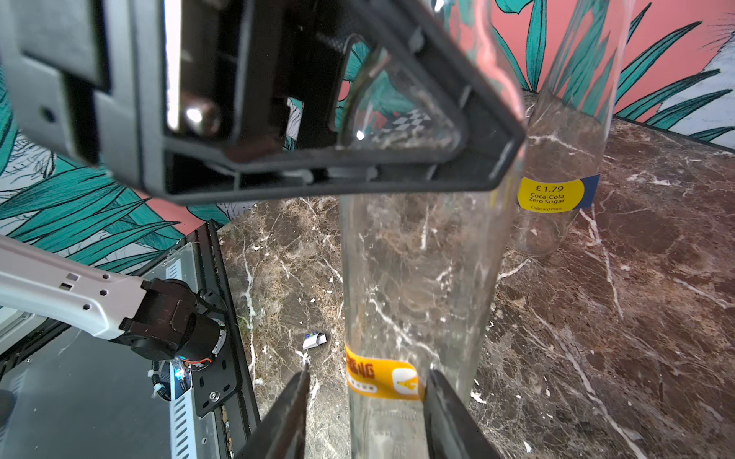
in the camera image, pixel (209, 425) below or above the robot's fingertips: Below
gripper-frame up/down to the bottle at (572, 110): Up by 8.0 cm
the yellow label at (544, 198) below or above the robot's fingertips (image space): Above
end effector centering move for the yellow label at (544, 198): Right by 18.3 cm / up by 0.3 cm
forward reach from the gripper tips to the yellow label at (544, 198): 19.1 cm
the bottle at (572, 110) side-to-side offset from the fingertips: Right by 16.8 cm
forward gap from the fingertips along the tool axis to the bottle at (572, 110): 16.9 cm
